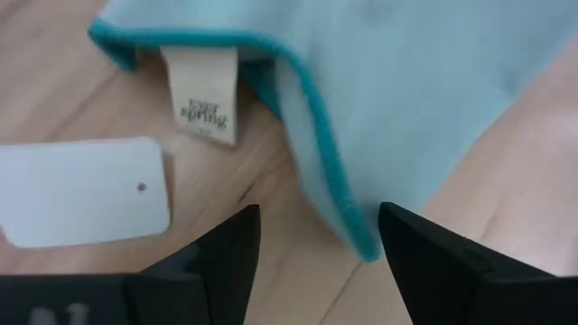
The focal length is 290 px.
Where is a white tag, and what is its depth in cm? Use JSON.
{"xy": [201, 67], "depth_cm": 9.6}
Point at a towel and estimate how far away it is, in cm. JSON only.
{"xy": [388, 77], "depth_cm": 12.8}
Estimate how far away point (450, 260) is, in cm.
6.5
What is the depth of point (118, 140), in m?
0.11
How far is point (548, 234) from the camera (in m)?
0.14
